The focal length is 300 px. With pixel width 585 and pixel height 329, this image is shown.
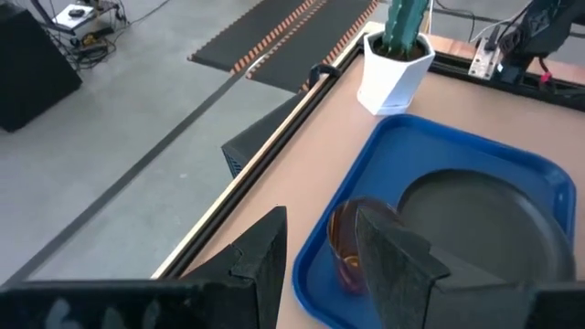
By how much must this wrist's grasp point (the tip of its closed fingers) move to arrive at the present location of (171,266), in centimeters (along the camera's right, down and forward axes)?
(-22.5, 15.3, 40.2)

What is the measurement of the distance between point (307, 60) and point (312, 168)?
202.8 centimetres

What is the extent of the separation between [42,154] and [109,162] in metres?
0.55

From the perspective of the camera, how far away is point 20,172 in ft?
6.55

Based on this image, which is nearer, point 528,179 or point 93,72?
point 528,179

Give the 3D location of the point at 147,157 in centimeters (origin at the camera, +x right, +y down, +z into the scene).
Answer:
(-98.8, -6.4, 197.4)

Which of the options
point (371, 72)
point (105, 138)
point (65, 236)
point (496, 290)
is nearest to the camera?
point (496, 290)

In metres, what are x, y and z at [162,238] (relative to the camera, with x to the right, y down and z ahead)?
(-0.725, 0.387, 1.609)

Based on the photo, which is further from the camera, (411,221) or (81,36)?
(81,36)

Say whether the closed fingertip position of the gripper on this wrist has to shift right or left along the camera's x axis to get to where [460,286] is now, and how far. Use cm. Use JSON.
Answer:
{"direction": "right", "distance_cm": 2.0}

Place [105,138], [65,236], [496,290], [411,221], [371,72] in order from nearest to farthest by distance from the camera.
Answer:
[496,290] → [411,221] → [371,72] → [65,236] → [105,138]

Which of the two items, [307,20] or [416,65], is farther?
[307,20]

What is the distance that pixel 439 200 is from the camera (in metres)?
0.55

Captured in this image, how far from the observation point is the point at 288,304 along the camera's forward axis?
18.85 inches

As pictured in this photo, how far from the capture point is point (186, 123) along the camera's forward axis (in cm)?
214.0

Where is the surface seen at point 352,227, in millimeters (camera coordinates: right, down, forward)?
(75, 79, 391)

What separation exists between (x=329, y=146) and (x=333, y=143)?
1.1 centimetres

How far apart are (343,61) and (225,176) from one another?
116.3 cm

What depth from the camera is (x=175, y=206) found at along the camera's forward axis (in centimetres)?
172.2

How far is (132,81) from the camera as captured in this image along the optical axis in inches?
99.00

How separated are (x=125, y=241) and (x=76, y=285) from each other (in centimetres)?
186.6

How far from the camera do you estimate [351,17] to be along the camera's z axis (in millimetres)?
2871

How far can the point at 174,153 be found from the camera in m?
1.97

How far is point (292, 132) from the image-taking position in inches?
28.01

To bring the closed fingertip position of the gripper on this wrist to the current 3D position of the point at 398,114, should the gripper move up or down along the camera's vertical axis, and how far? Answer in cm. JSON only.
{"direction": "up", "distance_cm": 14.2}

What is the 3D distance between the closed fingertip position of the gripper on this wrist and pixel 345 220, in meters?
0.28

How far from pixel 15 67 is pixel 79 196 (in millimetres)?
1005
